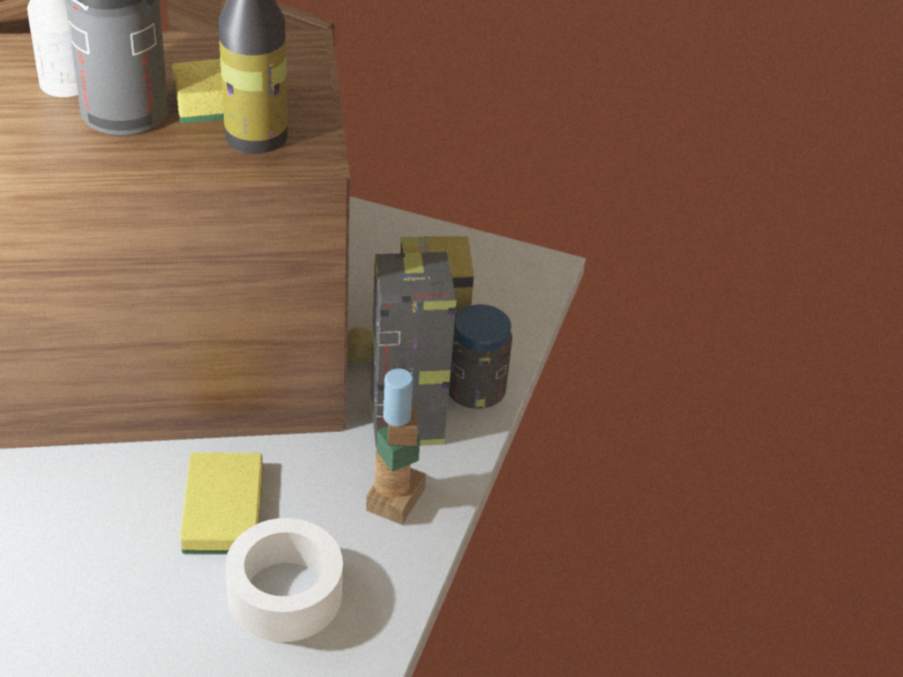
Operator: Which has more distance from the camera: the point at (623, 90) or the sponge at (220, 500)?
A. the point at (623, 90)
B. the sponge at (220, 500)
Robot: A
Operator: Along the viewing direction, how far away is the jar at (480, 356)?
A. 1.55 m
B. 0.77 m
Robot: A
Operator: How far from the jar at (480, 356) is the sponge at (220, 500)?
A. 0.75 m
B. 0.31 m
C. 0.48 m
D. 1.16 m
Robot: B
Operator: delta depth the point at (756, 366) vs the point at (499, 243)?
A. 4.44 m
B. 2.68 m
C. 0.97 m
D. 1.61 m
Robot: C
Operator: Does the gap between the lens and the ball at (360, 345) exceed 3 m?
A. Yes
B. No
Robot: B
